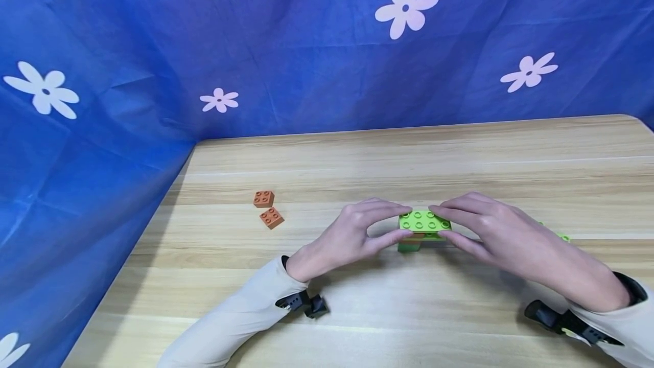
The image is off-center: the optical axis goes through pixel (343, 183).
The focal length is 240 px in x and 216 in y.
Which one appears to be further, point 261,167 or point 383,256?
point 261,167

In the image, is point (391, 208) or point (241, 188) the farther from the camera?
point (241, 188)

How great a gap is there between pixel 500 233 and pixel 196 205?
52.5cm

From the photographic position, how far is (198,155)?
1.936 feet

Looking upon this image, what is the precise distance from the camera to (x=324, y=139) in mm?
573

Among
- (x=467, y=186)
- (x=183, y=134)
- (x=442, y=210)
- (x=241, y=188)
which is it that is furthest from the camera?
(x=183, y=134)

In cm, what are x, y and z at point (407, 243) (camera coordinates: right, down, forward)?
(9.7, 10.1, 36.3)

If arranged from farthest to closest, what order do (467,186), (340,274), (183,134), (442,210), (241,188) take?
(183,134) > (241,188) > (467,186) > (340,274) > (442,210)

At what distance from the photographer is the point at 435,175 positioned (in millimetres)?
475

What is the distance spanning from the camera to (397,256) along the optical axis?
39.2cm

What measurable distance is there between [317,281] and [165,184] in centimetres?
40.9

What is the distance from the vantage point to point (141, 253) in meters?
0.449

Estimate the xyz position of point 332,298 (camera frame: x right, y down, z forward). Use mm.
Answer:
(-15, 193, 362)

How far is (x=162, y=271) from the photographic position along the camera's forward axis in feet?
1.377

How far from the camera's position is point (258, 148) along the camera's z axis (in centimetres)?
57.4

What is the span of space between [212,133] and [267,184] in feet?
0.777

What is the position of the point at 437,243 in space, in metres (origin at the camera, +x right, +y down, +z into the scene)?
(0.156, 0.110, 0.394)

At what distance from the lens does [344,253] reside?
0.287 m

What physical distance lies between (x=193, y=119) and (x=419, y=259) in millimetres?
572

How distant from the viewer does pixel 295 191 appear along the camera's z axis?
0.495 m

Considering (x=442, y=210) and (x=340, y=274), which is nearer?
(x=442, y=210)

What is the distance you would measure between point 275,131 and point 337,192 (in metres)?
0.249

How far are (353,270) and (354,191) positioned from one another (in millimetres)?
164
